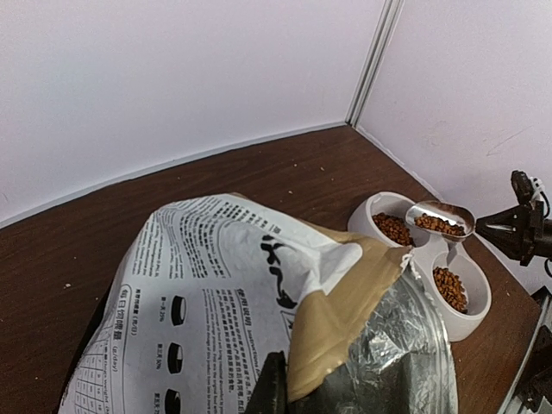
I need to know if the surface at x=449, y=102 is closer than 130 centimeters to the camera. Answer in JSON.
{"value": true}
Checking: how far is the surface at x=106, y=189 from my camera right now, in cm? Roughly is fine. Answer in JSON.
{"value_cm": 46}
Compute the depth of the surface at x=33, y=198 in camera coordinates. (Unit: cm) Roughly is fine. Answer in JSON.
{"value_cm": 40}
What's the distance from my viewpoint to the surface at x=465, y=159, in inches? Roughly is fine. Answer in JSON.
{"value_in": 23}
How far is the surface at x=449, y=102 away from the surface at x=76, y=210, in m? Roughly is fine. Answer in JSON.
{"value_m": 0.82}
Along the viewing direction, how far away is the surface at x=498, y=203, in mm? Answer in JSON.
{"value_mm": 553}
